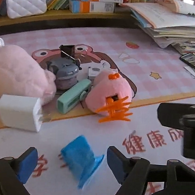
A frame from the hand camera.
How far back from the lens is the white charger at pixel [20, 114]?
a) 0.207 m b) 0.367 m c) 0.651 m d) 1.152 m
a
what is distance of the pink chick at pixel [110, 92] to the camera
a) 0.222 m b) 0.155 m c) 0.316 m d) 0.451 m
a
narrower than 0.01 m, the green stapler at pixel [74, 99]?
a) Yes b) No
b
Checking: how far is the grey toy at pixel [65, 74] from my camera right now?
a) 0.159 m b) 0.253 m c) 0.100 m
b
